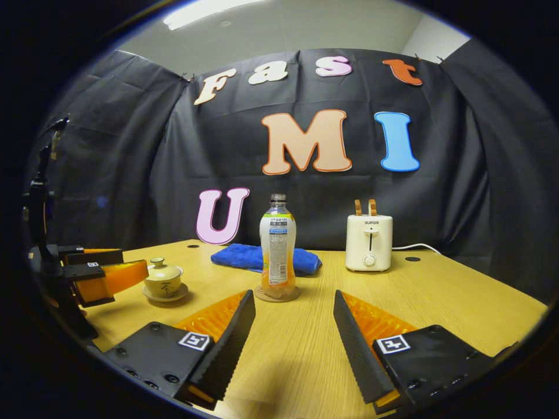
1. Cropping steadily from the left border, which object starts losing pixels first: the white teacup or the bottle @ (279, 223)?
the white teacup
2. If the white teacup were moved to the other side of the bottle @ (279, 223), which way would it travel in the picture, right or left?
right
